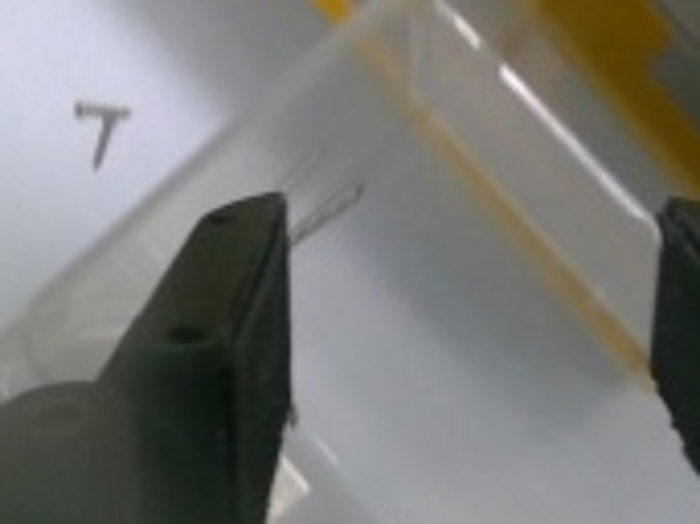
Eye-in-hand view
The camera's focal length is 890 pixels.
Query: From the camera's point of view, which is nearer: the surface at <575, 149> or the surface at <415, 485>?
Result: surface at <575, 149>
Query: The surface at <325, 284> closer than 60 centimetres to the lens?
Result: Yep.
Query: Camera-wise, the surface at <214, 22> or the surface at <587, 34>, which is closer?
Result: surface at <587, 34>
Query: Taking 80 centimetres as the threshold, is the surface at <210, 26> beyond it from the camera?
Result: Nope.
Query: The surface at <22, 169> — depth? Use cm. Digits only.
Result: 40.9
